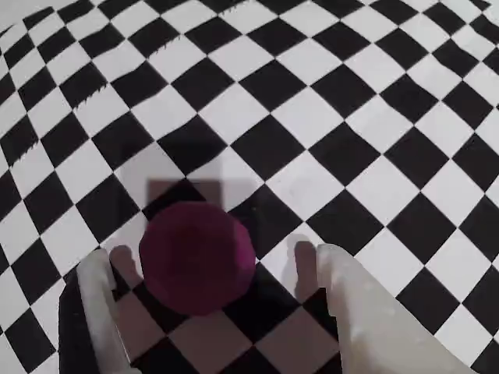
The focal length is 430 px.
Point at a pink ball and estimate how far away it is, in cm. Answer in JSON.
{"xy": [198, 260], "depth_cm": 10.8}
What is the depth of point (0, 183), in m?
0.149
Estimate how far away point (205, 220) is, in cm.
11.4
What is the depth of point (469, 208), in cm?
14.7
